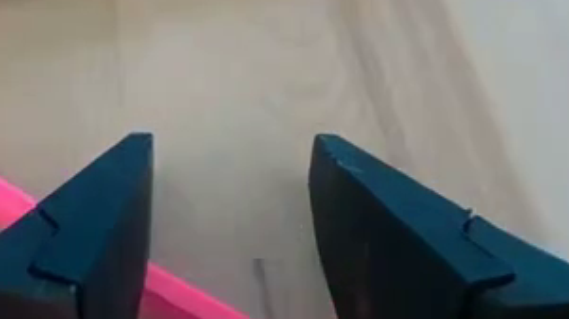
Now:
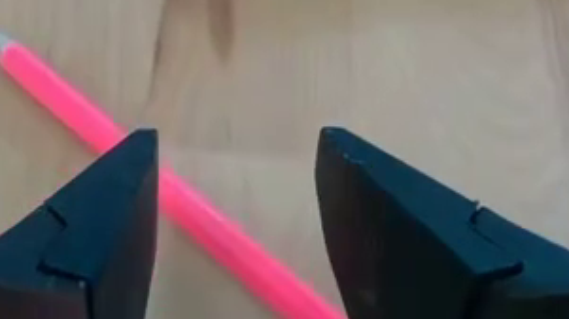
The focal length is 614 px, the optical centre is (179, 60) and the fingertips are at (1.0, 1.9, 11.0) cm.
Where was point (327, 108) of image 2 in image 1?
[102, 130]
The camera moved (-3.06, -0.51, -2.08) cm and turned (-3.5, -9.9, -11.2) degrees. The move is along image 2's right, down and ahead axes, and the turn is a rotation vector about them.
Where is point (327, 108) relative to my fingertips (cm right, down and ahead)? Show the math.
Match in image 1: (102, 130)
Lens distortion: small
With the camera's turn undone = (102, 130) rotated by (3.5, 9.9, 11.2) degrees = (200, 86)
Shift in x = 200 − 327 = -127 px
Pixels from centre = 200 − 179 = 21 px
Depth = (focal length × move right − pixels from centre × move ahead) ÷ shift = (614 × (-3.06) − 21 × (-2.08)) ÷ (-127) = (-1878.84 − (-43.68)) ÷ (-127) = -1835.16 ÷ (-127) = 14.5 cm
Right of the camera = (x − centre x) × depth ÷ focal length = (327 − 179) × 14.5 ÷ 614 = 3.5 cm
Down from the camera = (y − centre y) × depth ÷ focal length = (108 − 60) × 14.5 ÷ 614 = 1.1 cm
Offset = (right, down, depth) − fingertips = (3.5, 1.1, 14.5) − (1.0, 1.9, 11.0) = (2.5, -0.8, 3.5) cm
Between the fingers? no
